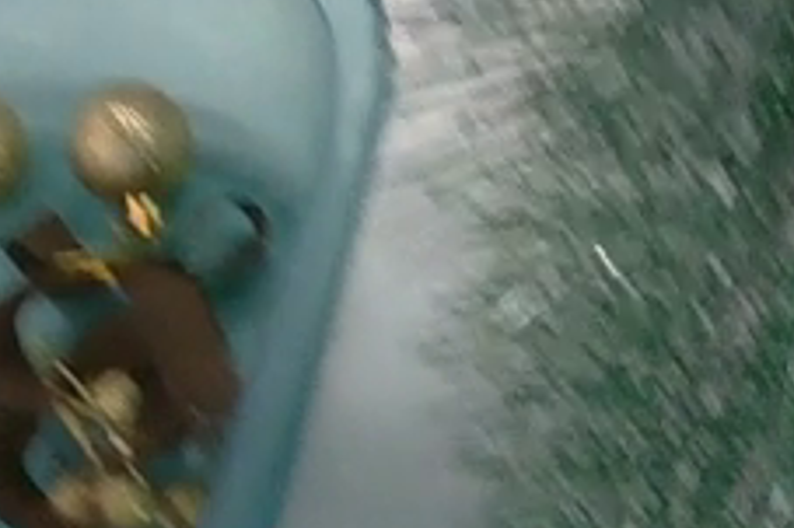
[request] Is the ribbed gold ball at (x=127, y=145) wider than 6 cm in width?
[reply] No.
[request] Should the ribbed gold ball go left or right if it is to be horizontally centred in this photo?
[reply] Right.
